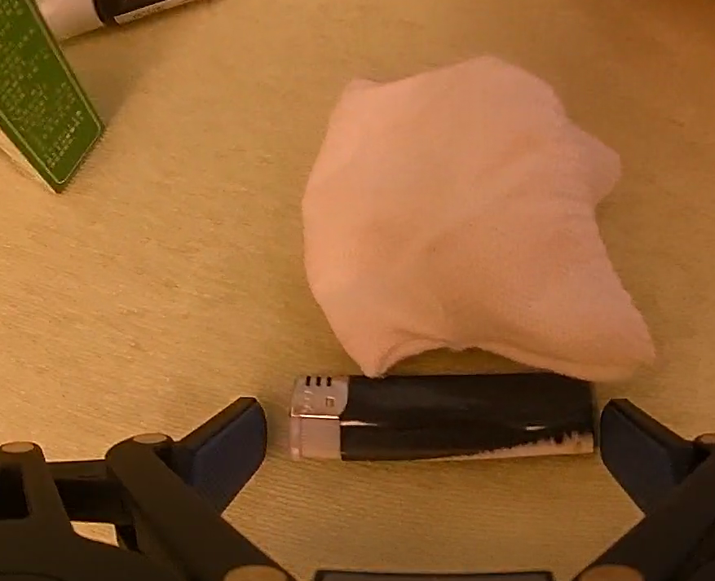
Comparing how far the spot at <114, 9> and the black lighter at <441, 416> are from the camera, the nearer is the black lighter at <441, 416>.
In camera coordinates, the spot at <153, 405> has a depth of 16.2 centimeters.
Checking the spot at <145, 521> against the spot at <388, 54>, the farther from the camera turns out to be the spot at <388, 54>.
The spot at <191, 50> appears at a camera distance of 20.4 centimeters.
The spot at <567, 87> has a depth from the camera of 18.9 centimeters.
The spot at <306, 177> lies at roughly 18.3 centimeters from the camera.
